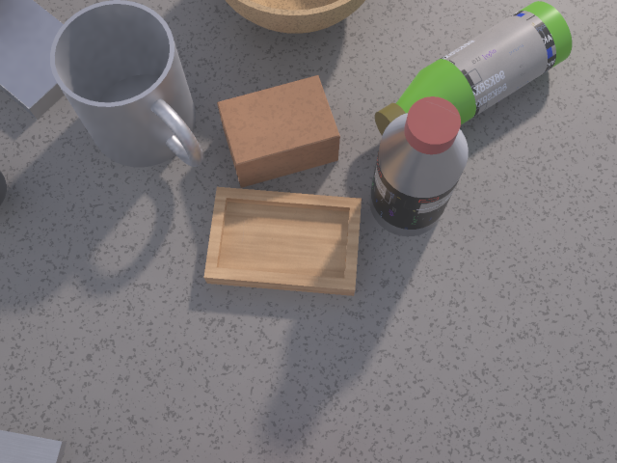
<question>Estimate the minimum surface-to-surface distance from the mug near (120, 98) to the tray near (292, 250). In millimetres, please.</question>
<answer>About 20 millimetres.</answer>
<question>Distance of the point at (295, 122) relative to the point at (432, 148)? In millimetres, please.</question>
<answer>About 123 millimetres.</answer>
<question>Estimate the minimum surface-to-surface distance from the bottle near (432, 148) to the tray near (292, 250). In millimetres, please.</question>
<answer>About 7 millimetres.</answer>
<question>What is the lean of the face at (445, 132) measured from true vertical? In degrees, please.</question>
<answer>About 90 deg.</answer>
